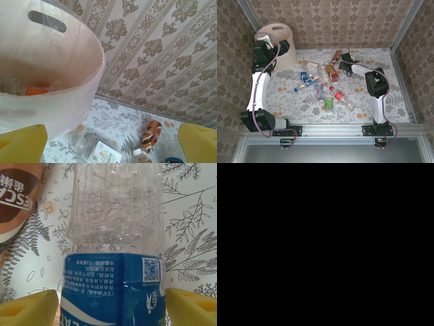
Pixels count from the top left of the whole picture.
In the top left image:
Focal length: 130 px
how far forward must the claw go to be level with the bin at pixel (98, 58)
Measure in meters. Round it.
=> 0.20 meters more.
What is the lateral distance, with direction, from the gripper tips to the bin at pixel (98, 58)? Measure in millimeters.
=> Approximately 27 millimeters left.
